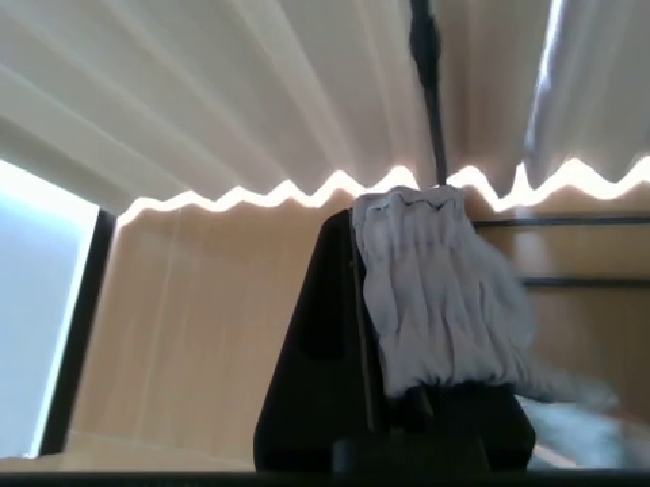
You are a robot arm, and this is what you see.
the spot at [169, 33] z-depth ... 735 mm
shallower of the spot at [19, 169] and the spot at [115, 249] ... the spot at [19, 169]
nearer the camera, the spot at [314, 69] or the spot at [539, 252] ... the spot at [314, 69]
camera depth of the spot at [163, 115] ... 1007 mm
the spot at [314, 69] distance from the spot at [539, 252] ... 761 mm
